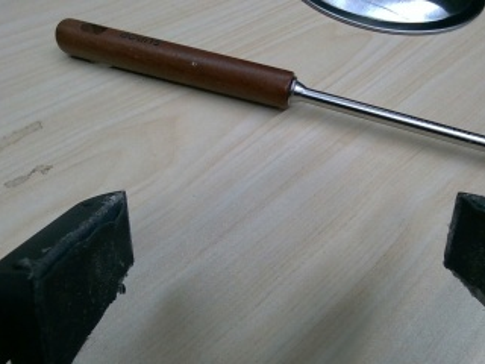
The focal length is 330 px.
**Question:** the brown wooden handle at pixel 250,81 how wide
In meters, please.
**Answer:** Maybe 0.018 metres.

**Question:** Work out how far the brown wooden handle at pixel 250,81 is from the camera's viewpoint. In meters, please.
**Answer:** Looks like 0.157 metres.

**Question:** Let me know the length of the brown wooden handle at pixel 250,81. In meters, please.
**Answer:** Approximately 0.123 metres.

